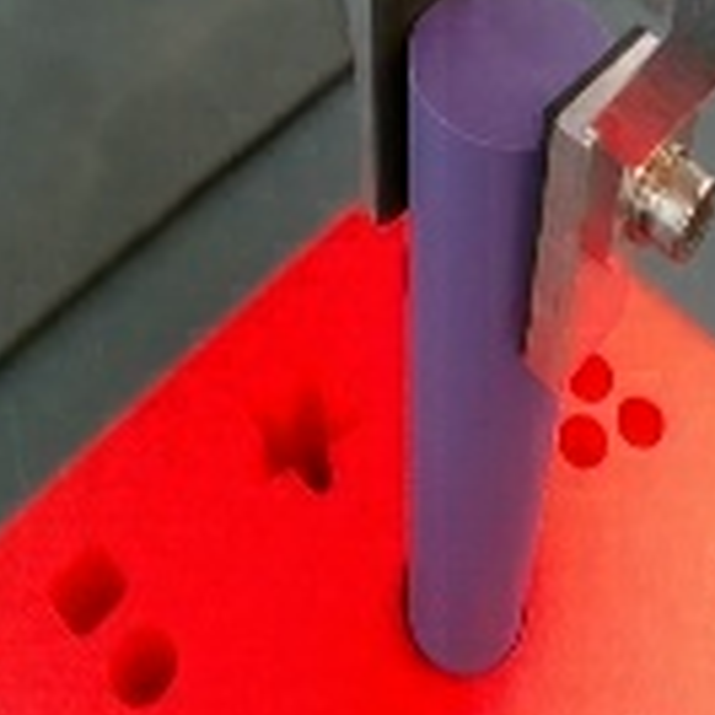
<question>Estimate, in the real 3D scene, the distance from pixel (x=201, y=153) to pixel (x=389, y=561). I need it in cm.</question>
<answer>18.6 cm</answer>
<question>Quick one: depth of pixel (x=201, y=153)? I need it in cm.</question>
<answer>36.9 cm</answer>
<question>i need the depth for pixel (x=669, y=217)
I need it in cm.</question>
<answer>11.0 cm</answer>
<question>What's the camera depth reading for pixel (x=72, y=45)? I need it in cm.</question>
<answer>34.3 cm</answer>
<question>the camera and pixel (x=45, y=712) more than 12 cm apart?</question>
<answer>yep</answer>
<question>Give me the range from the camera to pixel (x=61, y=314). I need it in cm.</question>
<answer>34.6 cm</answer>
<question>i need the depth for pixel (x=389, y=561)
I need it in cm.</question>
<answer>23.8 cm</answer>
